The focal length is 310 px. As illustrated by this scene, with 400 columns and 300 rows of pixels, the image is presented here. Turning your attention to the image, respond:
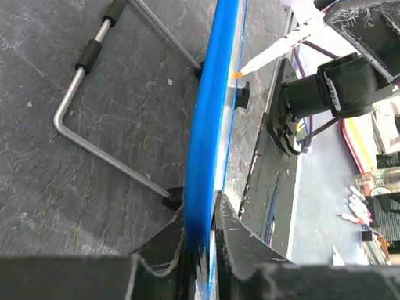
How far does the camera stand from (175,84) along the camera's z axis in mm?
298

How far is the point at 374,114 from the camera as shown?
1.372 metres

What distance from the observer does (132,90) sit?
25.1 centimetres

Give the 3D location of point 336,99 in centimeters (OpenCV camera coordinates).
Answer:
(19.9, -7.2, 44.0)

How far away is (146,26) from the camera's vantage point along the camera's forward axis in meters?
0.283

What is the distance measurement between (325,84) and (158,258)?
0.442 m

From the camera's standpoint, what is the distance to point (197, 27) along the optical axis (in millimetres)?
356

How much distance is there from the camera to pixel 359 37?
20.3cm

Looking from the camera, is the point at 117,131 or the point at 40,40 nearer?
the point at 40,40

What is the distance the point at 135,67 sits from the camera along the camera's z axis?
26.1 cm

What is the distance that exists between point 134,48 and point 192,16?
0.118m

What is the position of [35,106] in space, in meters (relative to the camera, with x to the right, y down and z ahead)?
(-0.098, -0.026, 0.185)

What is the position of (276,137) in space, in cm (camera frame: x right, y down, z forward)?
(11.3, -1.7, 45.1)

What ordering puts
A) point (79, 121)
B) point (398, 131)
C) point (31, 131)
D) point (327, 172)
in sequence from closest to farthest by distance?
point (31, 131) → point (79, 121) → point (327, 172) → point (398, 131)

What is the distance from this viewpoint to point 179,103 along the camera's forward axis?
296mm

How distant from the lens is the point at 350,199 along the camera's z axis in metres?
0.751

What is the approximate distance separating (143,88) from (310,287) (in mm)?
244

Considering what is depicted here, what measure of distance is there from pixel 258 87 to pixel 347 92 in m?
0.125

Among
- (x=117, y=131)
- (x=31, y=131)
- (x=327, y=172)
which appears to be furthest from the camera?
(x=327, y=172)

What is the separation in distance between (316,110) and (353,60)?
3.68 inches

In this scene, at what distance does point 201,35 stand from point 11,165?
0.259 metres

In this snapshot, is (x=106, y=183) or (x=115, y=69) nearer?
(x=106, y=183)

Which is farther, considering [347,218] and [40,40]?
[347,218]
